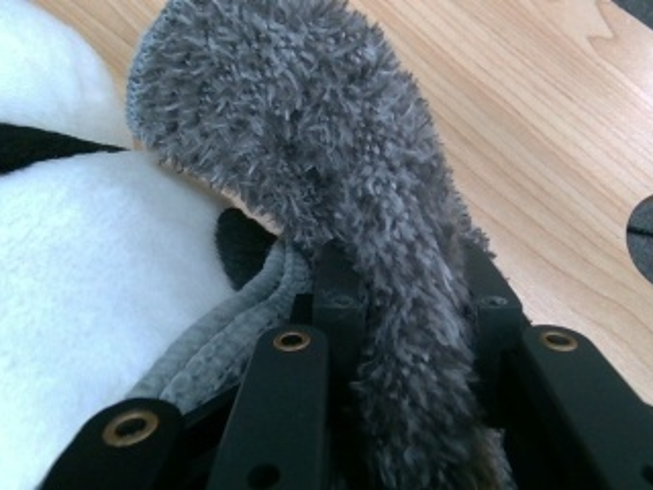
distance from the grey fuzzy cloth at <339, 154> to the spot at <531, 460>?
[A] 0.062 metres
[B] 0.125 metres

A

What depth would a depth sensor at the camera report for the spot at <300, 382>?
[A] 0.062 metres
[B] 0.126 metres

A

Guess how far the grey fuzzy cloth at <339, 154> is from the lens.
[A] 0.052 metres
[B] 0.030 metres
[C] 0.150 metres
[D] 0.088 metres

D

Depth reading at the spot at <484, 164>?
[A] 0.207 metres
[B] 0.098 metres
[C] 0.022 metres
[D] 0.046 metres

A

